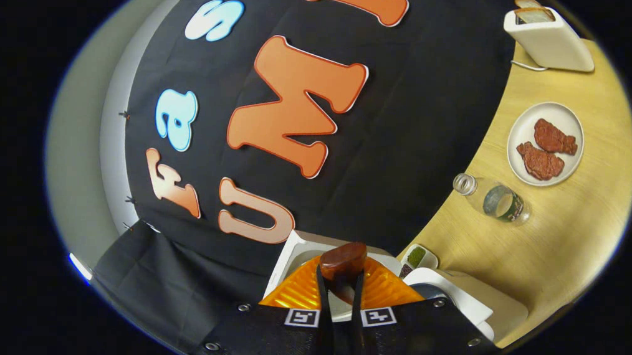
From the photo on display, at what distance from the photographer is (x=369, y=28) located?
368 millimetres

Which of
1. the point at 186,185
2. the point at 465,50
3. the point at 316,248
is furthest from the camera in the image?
the point at 186,185

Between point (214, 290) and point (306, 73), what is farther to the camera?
point (214, 290)

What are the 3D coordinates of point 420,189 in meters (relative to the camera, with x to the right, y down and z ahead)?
(0.325, 0.047, 0.564)

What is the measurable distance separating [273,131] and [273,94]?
0.117m

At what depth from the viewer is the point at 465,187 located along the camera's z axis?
22.0 centimetres

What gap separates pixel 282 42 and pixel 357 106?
0.957 feet

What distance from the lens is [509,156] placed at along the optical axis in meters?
0.289

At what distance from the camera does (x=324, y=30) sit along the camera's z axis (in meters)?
0.386

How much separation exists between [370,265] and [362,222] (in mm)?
560

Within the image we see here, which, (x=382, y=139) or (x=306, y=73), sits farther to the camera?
(x=382, y=139)

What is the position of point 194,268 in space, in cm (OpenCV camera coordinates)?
(-63.8, 53.3, 79.4)

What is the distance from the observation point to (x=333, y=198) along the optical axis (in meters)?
0.613

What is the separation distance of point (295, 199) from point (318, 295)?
0.550 m

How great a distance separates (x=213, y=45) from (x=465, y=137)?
0.848 metres

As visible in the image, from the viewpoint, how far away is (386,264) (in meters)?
0.291

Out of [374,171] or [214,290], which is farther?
[214,290]

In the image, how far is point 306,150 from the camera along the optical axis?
54.5cm

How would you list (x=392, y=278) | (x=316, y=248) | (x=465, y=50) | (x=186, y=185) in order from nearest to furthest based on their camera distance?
(x=392, y=278), (x=316, y=248), (x=465, y=50), (x=186, y=185)

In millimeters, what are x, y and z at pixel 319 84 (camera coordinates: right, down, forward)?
(3, -267, 457)

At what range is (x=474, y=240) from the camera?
1.129ft

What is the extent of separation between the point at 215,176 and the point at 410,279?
2.173 ft

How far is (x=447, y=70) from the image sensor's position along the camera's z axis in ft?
1.265
